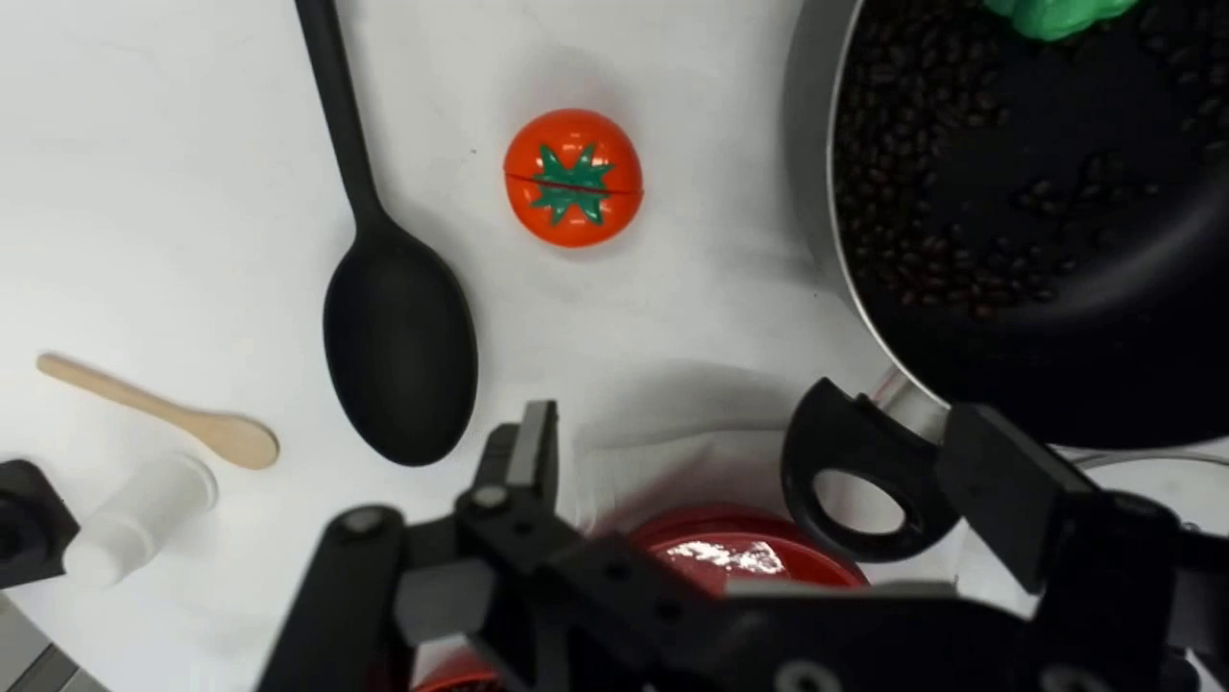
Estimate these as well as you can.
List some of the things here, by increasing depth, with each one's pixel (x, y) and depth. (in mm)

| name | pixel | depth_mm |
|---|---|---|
| black plastic part | [828, 430] | 263 |
| red toy tomato | [573, 176] | 281 |
| black frying pan | [1033, 232] | 332 |
| black spoon | [400, 346] | 343 |
| red bowl | [712, 545] | 350 |
| white plastic bottle | [132, 527] | 361 |
| wooden spoon | [241, 441] | 394 |

